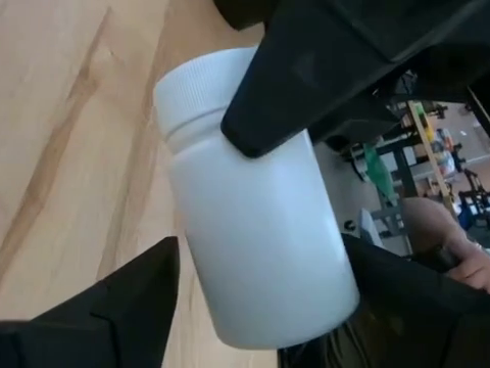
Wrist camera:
Question: Is pulling the bottle at <273, 265> to the right in the photo a way to move it away from the white cap at <195, 90>?
Answer: Yes

Question: Suppose the picture is spun 180°: on which side of the bottle at <273, 265> does the white cap at <195, 90> land, right or left?
Answer: Right

